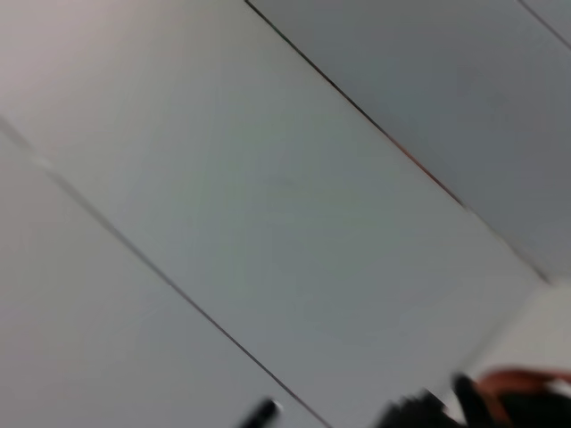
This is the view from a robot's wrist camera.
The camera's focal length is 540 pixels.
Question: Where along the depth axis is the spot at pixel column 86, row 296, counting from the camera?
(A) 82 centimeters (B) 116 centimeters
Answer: A

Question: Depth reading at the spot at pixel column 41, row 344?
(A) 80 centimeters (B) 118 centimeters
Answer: A

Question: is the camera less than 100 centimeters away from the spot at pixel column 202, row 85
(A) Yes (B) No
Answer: A

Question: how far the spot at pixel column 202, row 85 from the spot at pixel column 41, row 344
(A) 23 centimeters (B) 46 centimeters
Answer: B

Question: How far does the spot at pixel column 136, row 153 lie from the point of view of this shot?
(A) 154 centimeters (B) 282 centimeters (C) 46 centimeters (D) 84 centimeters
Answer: D

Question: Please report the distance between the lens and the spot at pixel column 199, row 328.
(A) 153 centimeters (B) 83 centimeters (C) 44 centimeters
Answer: B

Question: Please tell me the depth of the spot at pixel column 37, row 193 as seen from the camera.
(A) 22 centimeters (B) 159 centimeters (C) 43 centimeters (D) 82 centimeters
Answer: D

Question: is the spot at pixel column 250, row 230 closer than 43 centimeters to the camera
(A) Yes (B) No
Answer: B

